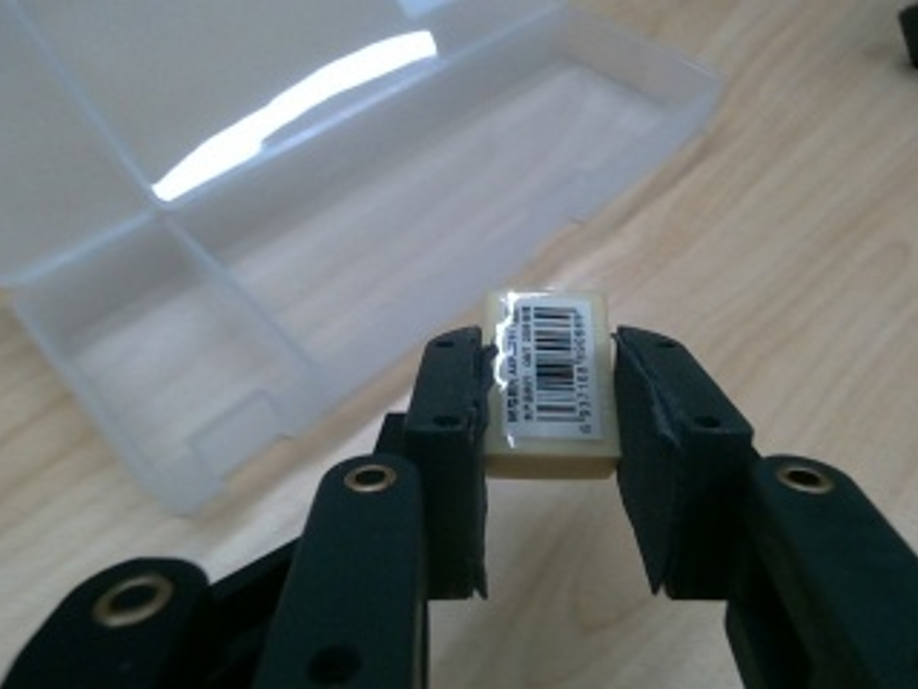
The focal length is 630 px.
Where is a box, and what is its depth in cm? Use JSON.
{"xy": [245, 179], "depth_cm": 18.6}
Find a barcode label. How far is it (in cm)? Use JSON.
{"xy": [549, 357], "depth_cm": 10.7}
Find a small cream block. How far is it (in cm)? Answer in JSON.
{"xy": [552, 426], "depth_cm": 9.7}
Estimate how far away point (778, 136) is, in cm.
22.5
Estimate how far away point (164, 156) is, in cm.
17.3
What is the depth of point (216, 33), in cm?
18.6
